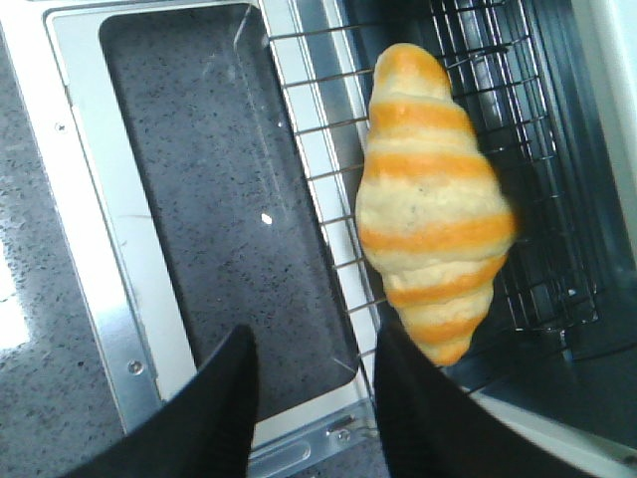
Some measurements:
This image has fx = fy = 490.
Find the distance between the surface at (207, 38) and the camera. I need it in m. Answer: 0.289
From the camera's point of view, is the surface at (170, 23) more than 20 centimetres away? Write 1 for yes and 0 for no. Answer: 1
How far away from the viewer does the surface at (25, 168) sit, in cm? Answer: 24.8
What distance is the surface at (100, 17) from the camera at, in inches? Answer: 9.3
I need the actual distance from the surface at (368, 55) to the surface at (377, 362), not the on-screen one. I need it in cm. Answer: 21.8
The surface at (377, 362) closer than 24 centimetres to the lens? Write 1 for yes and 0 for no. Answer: 1
